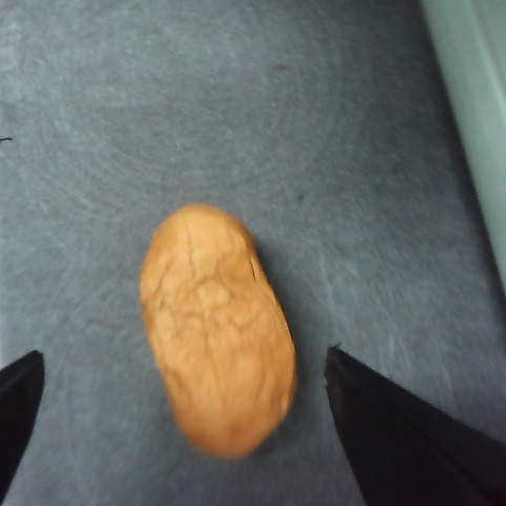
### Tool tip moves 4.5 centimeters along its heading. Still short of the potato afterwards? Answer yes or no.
no

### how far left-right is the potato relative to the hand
My estimate is 1.0 centimeters right.

